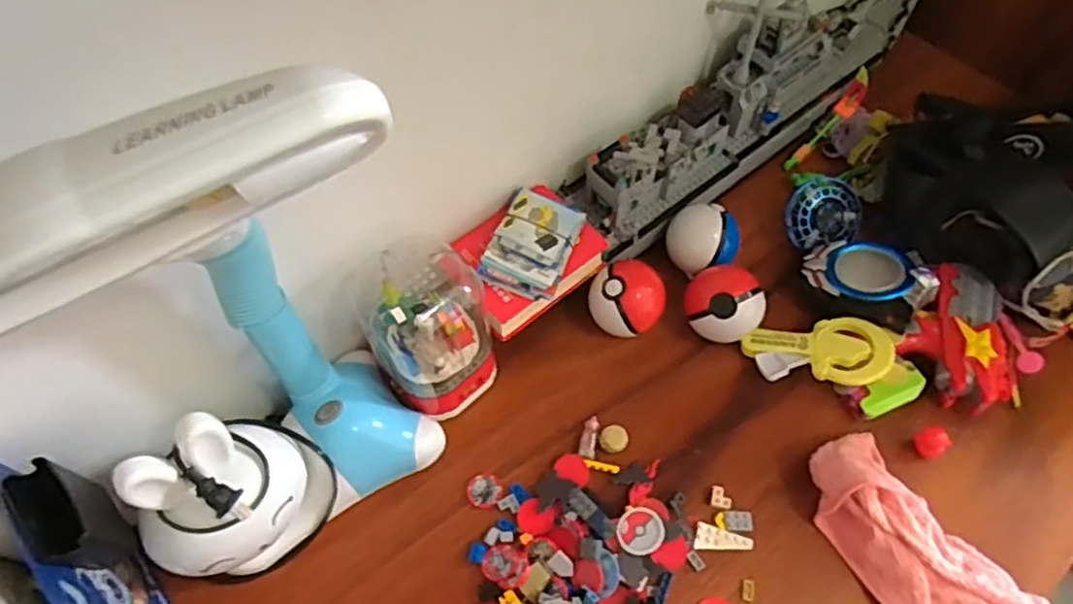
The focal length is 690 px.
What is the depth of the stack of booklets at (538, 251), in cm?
64.1
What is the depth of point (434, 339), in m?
0.556
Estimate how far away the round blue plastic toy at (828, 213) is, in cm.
74.5
